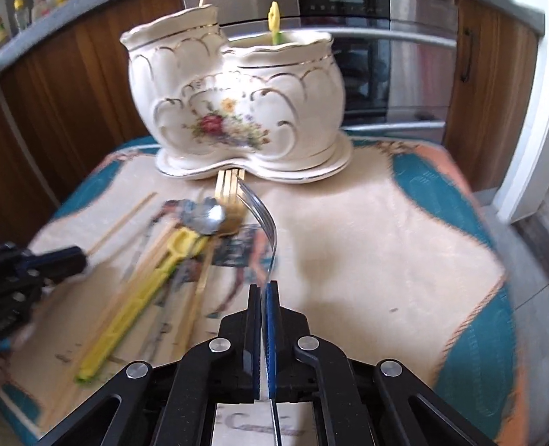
- Depth reading at the spot at pixel (255, 293)?
- 11.0 centimeters
- Compare the depth of the spot at pixel (247, 17) and the spot at pixel (227, 47). Which is farther?
- The spot at pixel (247, 17)
- In three-dimensional space, how far apart are the spot at pixel (235, 1) and the spot at pixel (255, 293)?
- 48.3 centimeters
- Is it more than 30 centimeters from the camera to the spot at pixel (286, 52)? Yes or no?
- No
- Camera distance of the spot at pixel (235, 1)?
- 34.3 centimeters
- What's the camera depth reading for the spot at pixel (205, 181)?
- 24.2 centimeters
- Please report the distance between the lens and the spot at pixel (144, 287).
- 15.7 centimeters
- How far apart, point to point, are the spot at pixel (286, 52) and the spot at pixel (144, 287)?
- 17.4 centimeters
